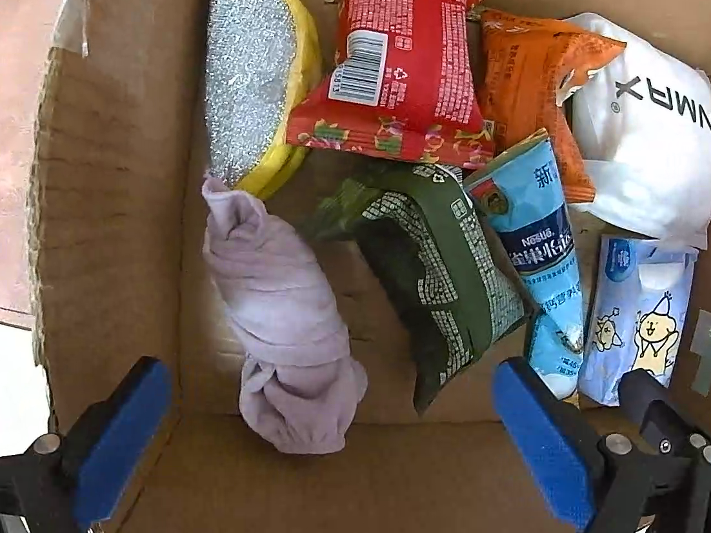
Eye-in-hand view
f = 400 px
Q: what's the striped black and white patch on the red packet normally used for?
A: scanning the product at checkout
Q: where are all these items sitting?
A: They're inside an open brown cardboard box.
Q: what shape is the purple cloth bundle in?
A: It's bunched into a long, lumpy roll that narrows at the top end.
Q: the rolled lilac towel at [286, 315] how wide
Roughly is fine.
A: 5 cm.
